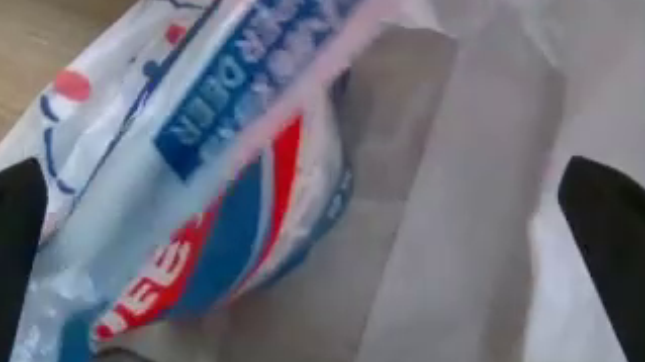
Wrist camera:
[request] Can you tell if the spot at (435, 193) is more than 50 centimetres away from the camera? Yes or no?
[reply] no
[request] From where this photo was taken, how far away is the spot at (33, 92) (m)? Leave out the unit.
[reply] 0.29
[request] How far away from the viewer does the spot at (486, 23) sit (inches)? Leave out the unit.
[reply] 8
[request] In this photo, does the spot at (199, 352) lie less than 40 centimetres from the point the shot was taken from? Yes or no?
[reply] yes
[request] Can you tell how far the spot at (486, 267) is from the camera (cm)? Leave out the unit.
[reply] 22
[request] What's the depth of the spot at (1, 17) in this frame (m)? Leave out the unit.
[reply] 0.30
